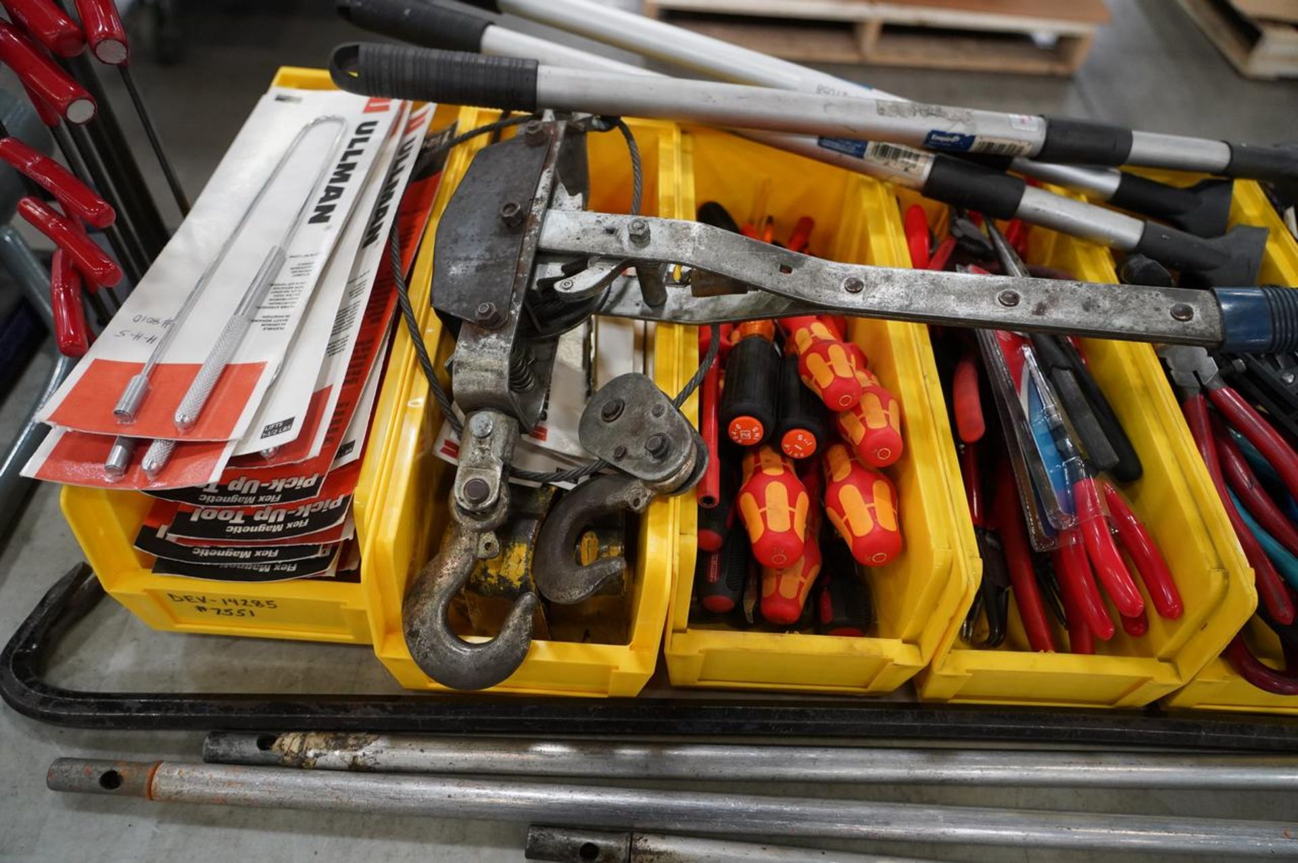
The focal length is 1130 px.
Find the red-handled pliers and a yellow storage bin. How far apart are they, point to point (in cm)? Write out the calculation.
Red-handled pliers: pixel (1021, 563), depth ≈ 61.8 cm
Yellow storage bin: pixel (428, 477), depth ≈ 61.2 cm
Offset in the image plane ≈ 32.5 cm
Depth offset = 61.8 - 61.2 = 0.6 cm
Straight-line distance = √(offset in the image plane² + depth offset²) = √(32.5² + 0.6²) = 32.5 cm
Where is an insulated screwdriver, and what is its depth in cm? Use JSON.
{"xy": [801, 570], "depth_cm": 60.7}
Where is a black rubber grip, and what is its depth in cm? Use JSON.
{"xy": [435, 76], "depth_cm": 62.1}
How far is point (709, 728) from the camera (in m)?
0.599
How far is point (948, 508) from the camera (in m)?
0.572
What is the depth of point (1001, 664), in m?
0.589
